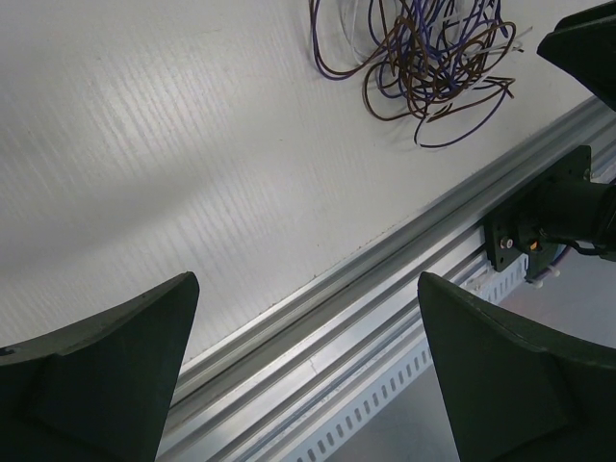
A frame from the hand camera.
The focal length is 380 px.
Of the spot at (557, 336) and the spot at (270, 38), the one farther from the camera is the spot at (270, 38).
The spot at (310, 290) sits 28 cm from the camera.
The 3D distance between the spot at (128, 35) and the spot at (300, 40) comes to 10 cm.
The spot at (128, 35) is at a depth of 19 cm.
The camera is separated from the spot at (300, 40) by 23 cm.
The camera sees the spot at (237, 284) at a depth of 25 cm.
